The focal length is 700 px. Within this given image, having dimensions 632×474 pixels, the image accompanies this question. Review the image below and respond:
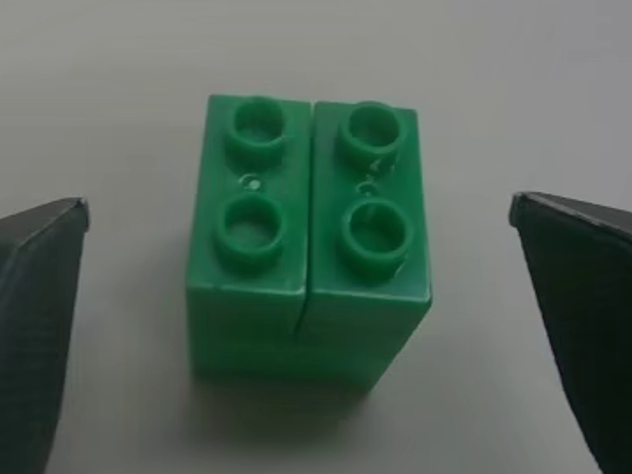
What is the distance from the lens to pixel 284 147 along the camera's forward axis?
0.100 meters

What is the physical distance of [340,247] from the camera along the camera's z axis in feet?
0.308

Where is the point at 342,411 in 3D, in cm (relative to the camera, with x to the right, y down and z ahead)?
(0.4, 2.8, 11.8)

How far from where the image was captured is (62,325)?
0.295ft

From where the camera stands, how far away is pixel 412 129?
10.5 cm

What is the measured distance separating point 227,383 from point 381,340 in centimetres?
2.8

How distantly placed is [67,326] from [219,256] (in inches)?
0.90

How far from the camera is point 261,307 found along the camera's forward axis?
97 mm

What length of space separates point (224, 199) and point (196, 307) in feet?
0.052

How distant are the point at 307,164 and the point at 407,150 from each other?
15 mm

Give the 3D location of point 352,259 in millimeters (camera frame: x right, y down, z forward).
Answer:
(5, 3, 93)

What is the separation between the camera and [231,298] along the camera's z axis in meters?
0.094

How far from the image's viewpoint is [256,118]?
0.104 meters

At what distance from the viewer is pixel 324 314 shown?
0.325 feet

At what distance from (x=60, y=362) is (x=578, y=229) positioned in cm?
6.7

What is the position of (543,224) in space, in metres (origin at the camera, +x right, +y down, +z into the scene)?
(0.031, -0.002, 0.102)

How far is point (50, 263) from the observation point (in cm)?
8.4

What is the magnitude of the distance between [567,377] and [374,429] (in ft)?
0.115
